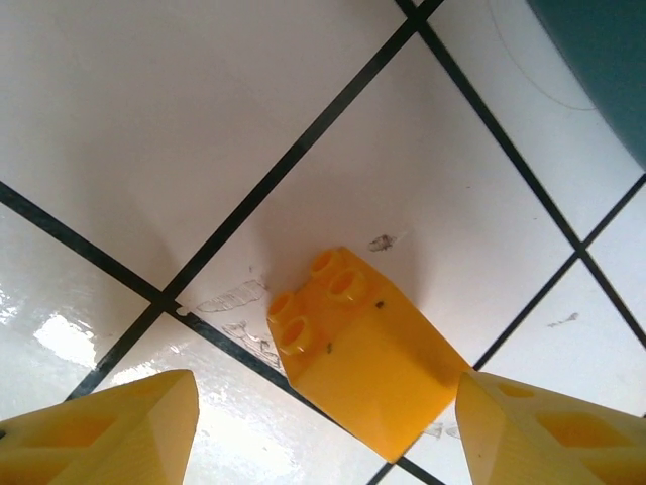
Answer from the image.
Q: check: width of the studded yellow brick at [361, 354] < 2.6 inches? (Y/N)
A: Y
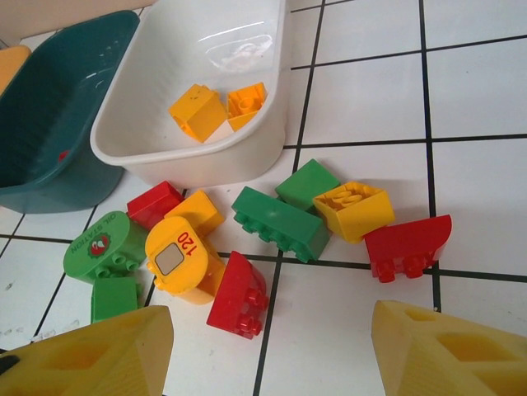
Q: check: width of the long green brick at [299, 231] < 0.5 inches? (Y/N)
A: N
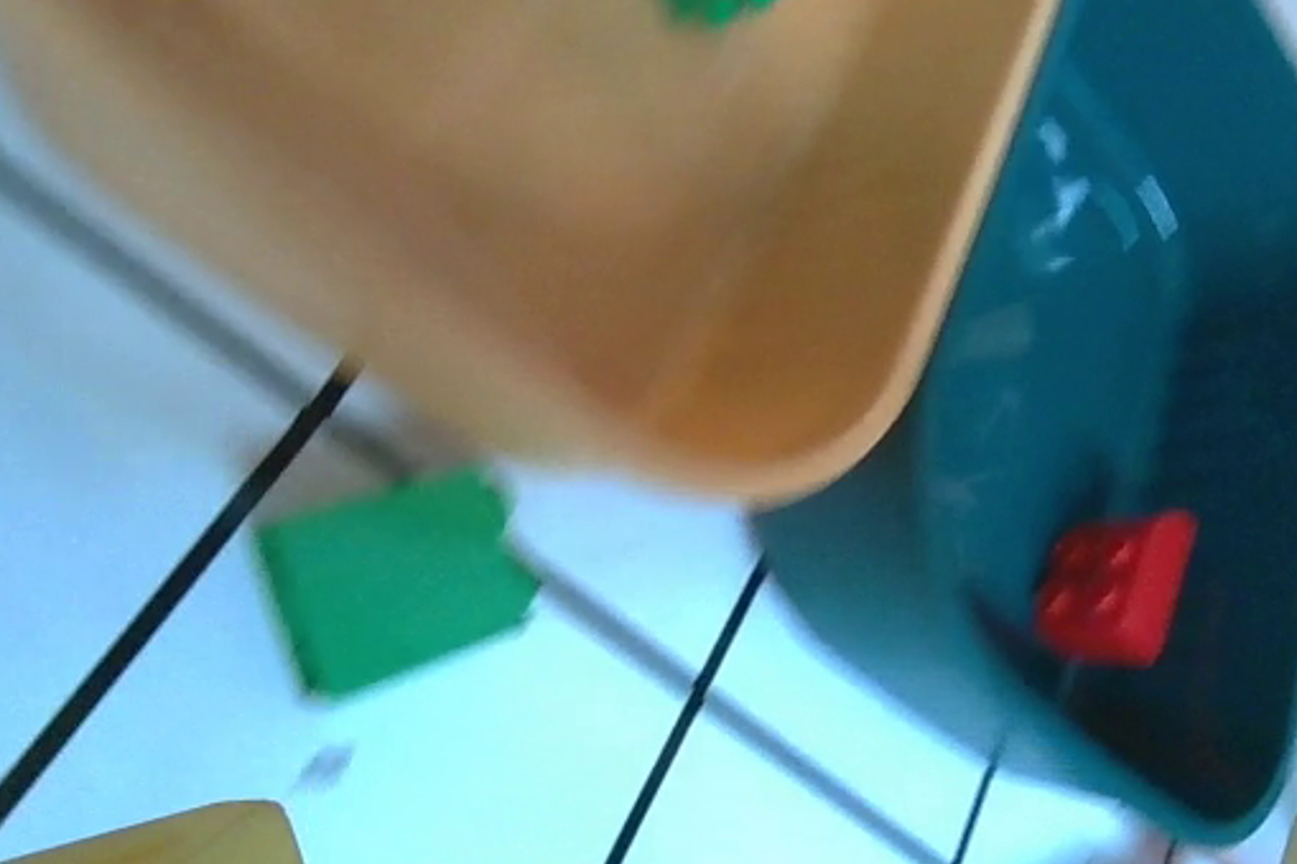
Q: check: width of the green lego brick at [391, 582] < 0.7 inches? (Y/N)
A: N
